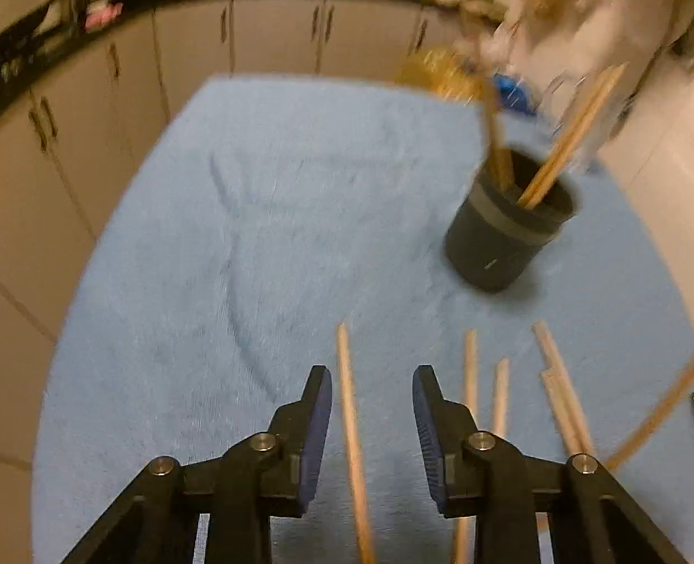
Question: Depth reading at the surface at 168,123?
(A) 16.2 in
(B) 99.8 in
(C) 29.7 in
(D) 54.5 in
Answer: (D)

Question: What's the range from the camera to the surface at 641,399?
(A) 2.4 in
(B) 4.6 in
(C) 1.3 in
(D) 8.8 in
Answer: (D)

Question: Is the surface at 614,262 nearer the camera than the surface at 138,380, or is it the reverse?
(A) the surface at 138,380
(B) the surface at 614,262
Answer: (A)

